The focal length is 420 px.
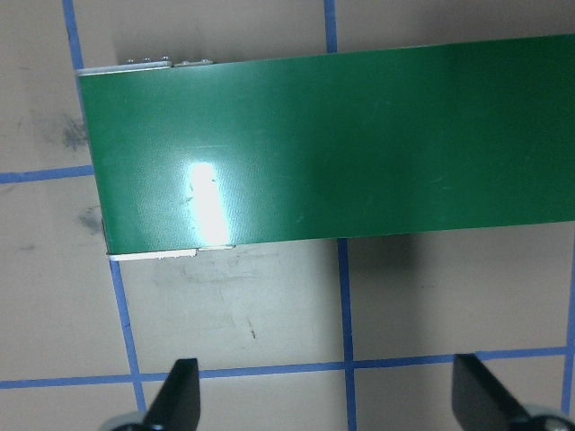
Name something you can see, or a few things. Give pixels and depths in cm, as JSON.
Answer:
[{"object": "belt", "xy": [359, 144], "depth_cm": 34.4}]

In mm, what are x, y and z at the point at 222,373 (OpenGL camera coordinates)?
(-77, -178, -466)

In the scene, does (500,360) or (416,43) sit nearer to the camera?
(416,43)

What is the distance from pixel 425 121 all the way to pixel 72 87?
0.333 metres

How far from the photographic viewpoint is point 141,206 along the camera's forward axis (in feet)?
1.173

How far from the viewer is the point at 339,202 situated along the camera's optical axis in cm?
35.3

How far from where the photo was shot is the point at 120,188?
355 mm

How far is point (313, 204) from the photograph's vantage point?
354 mm

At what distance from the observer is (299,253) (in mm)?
435

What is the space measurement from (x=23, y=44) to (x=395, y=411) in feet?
1.788

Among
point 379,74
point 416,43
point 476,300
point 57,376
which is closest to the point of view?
point 379,74

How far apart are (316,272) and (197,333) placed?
14.9 cm

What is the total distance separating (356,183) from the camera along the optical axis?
35.0 cm

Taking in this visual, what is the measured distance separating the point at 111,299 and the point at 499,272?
41.3 cm

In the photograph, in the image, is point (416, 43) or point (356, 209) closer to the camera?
point (356, 209)

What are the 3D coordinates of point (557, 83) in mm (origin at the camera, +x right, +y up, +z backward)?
(214, 106, -333)

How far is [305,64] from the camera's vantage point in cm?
33.2

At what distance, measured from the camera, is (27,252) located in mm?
441
